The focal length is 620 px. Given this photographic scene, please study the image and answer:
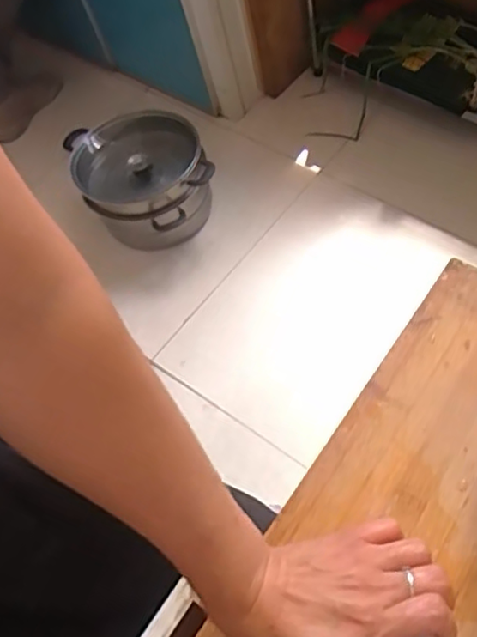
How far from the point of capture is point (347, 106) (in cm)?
156.7

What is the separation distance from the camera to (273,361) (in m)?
1.299

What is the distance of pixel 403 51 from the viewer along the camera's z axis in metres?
1.369

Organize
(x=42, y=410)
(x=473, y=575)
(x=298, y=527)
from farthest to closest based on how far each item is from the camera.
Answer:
1. (x=298, y=527)
2. (x=473, y=575)
3. (x=42, y=410)

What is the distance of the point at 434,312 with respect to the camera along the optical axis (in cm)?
50.4

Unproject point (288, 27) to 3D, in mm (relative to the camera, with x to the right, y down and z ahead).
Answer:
(127, -735, 1477)

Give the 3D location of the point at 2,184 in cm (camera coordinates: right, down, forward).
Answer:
(-9.2, -5.5, 26.1)

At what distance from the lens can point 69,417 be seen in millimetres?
311

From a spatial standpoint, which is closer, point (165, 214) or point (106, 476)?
point (106, 476)

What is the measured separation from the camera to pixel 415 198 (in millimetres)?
1587

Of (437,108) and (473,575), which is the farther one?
(437,108)

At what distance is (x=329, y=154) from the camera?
1.563m

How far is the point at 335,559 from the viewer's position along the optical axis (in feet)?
1.287

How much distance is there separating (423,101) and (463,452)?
1160mm

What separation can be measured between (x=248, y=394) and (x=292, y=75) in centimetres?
87.6

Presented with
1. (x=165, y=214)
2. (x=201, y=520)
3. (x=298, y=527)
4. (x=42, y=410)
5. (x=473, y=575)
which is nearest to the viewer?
(x=42, y=410)

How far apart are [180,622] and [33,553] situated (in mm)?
148

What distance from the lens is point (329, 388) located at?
1.264 m

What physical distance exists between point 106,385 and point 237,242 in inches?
43.95

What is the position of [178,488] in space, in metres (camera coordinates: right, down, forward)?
(-0.028, 0.086, 0.343)

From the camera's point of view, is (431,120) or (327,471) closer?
(327,471)

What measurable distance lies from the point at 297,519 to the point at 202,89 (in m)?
1.381

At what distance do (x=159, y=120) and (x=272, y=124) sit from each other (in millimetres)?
336
